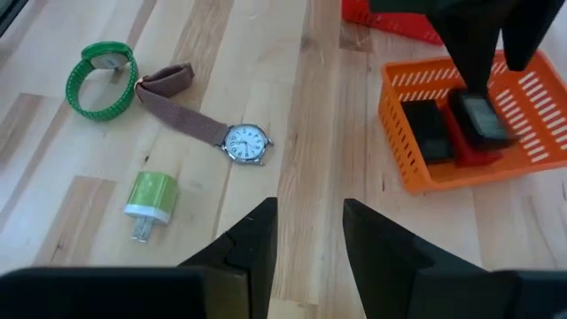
- What planar move lines the claw up with the orange basket at [528, 92], no forward motion?
(a) 0.22 m left, 0.02 m up
(b) 0.22 m right, 0.02 m down
(c) 0.22 m right, 0.02 m up
(d) 0.22 m left, 0.02 m down
- c
- Approach-axis distance from fingertips to the orange basket at [528, 92], please.
(a) 0.04 m
(b) 0.18 m
(c) 0.02 m
(d) 0.09 m
- b
- pointing line of jaws within 0.03 m of the brown-strap watch
(a) Yes
(b) No
- b
- What's the camera's distance to the brown-strap watch?
(a) 0.82 m
(b) 0.39 m
(c) 0.56 m
(d) 0.26 m
- d
